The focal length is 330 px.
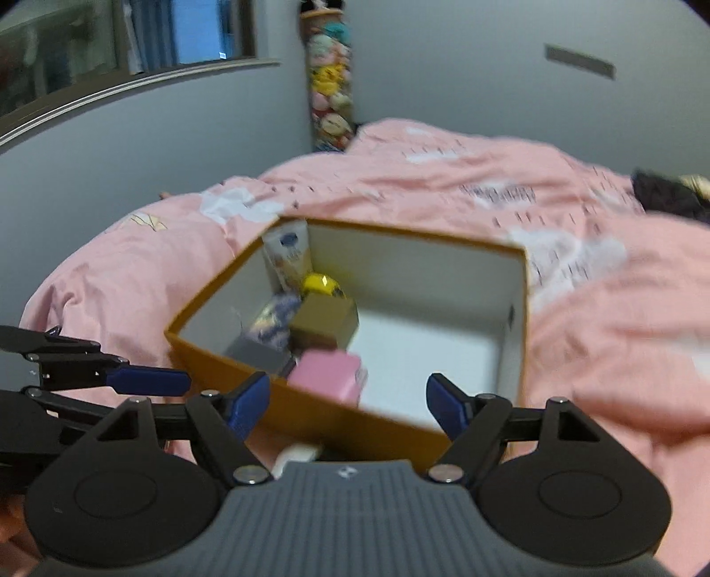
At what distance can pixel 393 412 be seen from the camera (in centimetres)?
31.2

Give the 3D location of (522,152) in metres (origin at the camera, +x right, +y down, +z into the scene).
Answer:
(0.419, -0.352, 0.668)

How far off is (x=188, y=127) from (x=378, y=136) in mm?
856

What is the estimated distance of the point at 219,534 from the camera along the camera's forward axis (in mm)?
38

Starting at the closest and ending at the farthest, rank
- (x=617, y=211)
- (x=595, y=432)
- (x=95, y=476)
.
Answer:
(x=95, y=476) < (x=595, y=432) < (x=617, y=211)

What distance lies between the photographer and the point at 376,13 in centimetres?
144.3

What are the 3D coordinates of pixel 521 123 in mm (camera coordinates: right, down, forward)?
(989, -1001, 1519)

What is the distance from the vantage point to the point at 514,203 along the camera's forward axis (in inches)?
24.25

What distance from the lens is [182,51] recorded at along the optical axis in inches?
49.91

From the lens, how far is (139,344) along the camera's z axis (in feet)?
0.867

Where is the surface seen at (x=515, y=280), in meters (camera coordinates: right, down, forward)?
(0.177, -0.018, 0.321)

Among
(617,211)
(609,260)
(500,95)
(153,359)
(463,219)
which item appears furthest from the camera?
(500,95)

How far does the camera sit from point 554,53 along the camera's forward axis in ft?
3.857

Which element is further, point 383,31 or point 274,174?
point 383,31

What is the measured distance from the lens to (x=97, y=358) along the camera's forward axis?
0.483 ft

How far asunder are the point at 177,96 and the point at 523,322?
149.3 centimetres

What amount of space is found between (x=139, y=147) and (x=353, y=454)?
1343 mm

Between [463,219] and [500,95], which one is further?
[500,95]

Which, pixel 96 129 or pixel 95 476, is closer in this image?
pixel 95 476

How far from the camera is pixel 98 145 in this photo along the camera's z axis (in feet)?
2.810

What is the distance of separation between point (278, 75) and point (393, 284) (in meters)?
1.749

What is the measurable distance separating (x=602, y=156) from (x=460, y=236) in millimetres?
1858

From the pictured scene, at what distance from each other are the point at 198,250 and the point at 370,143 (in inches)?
30.25
